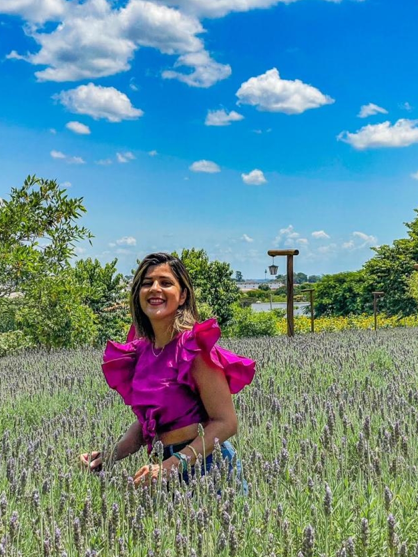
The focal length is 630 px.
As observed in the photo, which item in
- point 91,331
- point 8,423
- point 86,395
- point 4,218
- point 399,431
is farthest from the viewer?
point 91,331

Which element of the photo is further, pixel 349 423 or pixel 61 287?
pixel 61 287

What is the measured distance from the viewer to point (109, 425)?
4262mm

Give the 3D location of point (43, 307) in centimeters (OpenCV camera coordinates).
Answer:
(-346, 61, 1328)

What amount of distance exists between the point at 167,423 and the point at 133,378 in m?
0.35

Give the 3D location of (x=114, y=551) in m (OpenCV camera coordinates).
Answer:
(-0.33, 0.94, 2.12)

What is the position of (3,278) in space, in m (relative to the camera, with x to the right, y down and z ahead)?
(-3.94, 0.01, 12.17)

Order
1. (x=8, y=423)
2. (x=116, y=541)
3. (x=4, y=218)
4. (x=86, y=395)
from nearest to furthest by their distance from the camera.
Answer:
(x=116, y=541) → (x=8, y=423) → (x=86, y=395) → (x=4, y=218)

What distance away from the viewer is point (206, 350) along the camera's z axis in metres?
2.94

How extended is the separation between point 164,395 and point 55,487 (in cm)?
69

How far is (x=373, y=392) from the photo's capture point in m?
4.72

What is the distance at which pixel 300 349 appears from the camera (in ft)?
28.0

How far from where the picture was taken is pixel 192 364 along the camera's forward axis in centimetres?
299

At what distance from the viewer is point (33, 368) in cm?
847

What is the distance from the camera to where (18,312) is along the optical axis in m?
14.8

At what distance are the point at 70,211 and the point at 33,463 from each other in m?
9.97

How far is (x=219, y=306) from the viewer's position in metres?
30.9

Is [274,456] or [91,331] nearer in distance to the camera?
[274,456]

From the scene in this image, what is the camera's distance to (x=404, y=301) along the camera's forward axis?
153 ft

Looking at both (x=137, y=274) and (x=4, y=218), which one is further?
(x=4, y=218)

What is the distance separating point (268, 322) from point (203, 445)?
90.7 ft

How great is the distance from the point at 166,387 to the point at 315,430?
1.30m

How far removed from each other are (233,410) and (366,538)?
3.44 feet
